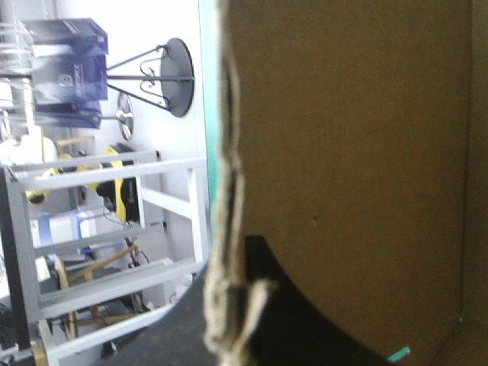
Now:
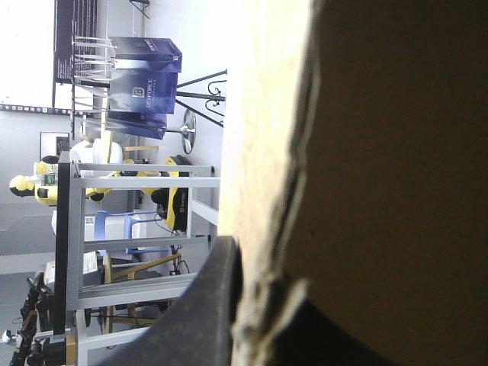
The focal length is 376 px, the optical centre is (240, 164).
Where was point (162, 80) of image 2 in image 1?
[89, 64]
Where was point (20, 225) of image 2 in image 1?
out of view
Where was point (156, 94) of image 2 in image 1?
[85, 80]
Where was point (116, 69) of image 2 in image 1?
[36, 57]
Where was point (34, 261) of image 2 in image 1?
out of view
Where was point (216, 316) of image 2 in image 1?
on the gripper
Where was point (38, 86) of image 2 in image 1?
out of view
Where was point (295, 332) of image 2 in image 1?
on the gripper
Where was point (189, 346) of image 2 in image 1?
on the gripper
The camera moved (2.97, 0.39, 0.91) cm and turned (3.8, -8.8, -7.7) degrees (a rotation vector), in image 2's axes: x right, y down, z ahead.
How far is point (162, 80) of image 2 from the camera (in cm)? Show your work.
In image 1: (89, 64)
Lens distortion: small
Corrected for the turn = (89, 64) rotated by (-3.8, 8.8, 7.7) degrees = (166, 80)
Shift in x = 166 - 162 = 4 px, too small to triangulate
Depth by eye ≈ 210.3 cm
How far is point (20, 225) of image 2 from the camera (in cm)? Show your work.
In image 1: out of view, so can't triangulate
Depth by eye ≈ 416.0 cm
